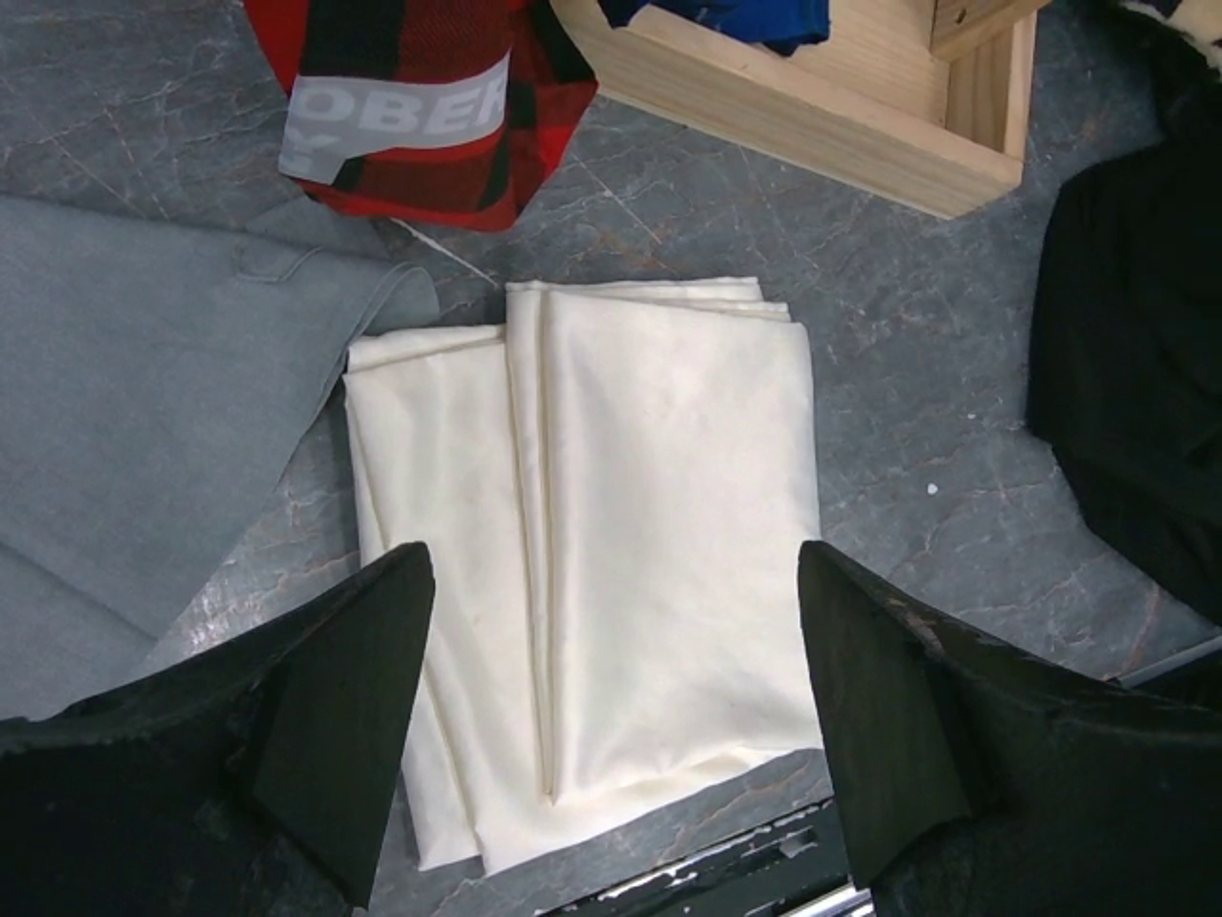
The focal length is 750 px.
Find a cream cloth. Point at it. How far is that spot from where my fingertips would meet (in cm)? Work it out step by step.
Where the fingertips would meet: pixel (610, 553), depth ~ 14.9 cm
Cream cloth: pixel (638, 478), depth ~ 34.7 cm
Ahead = object depth - fingertip depth = 34.7 - 14.9 = 19.8 cm
Right of the fingertips ~ 1.0 cm
Down from the fingertips ~ -0.9 cm
Distance = sqrt(ahead**2 + right**2 + down**2) = sqrt(19.8**2 + 1.0**2 + (-0.9)**2) = 19.8 cm
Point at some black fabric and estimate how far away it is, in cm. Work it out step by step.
Pixel: (1127, 329)
Edge pixels: (1124, 159), (1124, 553)
Size in the image = 553 - 159 = 394 px
Physical size ~ 25.8 cm
Depth = focal length * physical size / size in the image = 750 * 25.8 / 394 = 49.1 cm
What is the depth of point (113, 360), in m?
0.283
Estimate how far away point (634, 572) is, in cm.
34.5
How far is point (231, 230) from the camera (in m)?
0.296
